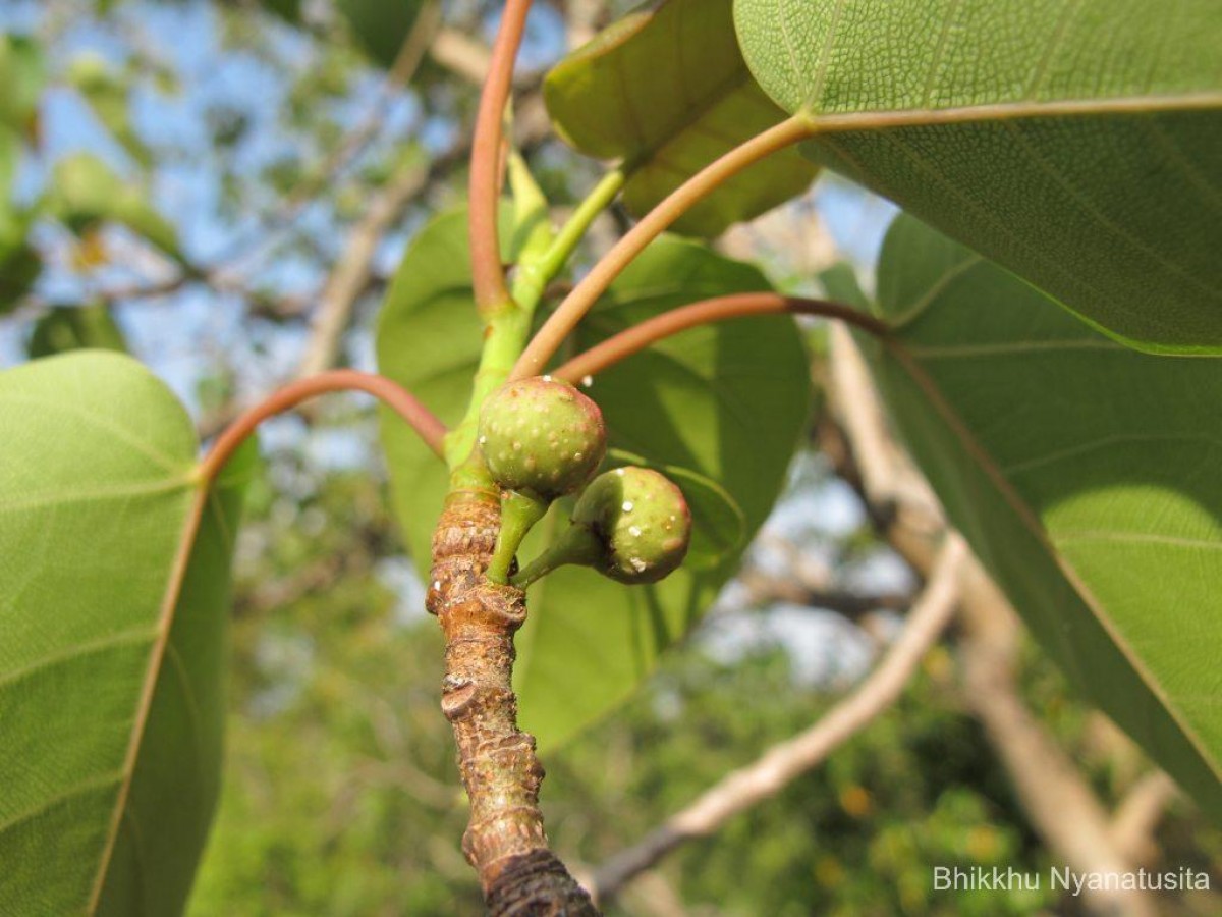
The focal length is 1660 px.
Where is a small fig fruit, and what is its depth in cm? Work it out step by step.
Pixel: (622, 530)
Opposite edges: (513, 577), (685, 503)
Apparent span = √((685 - 513)² + (577 - 503)²) = 187 px
Physical span ≈ 1.9 cm
Depth = focal length × physical span / apparent span = 1660 × 1.9 / 187 = 16.9 cm
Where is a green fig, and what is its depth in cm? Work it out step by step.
Pixel: (536, 453)
Opposite edges: (496, 581), (557, 383)
Apparent span = √((557 - 496)² + (581 - 383)²) = 207 px
Physical span ≈ 2.1 cm
Depth = focal length × physical span / apparent span = 1660 × 2.1 / 207 = 16.8 cm
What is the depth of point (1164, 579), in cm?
20.4
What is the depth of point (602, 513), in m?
0.17
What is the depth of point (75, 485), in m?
0.22
